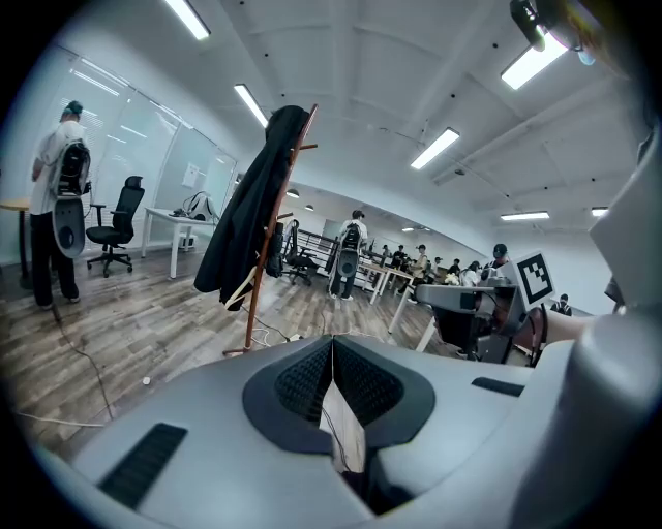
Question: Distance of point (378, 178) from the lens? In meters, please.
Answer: 3.622 meters

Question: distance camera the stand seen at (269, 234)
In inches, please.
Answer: 29.5 inches

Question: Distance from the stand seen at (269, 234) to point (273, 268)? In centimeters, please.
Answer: 17.4 centimeters

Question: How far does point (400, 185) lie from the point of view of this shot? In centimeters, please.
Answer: 362.7 centimeters

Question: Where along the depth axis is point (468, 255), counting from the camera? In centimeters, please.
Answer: 425.5 centimeters

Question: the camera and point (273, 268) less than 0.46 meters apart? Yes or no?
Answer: no

